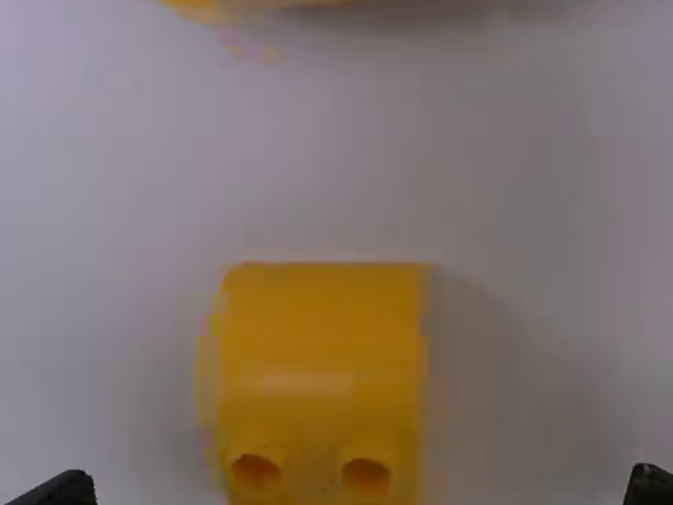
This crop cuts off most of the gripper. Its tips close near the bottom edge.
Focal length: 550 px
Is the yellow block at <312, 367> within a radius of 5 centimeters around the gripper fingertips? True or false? true
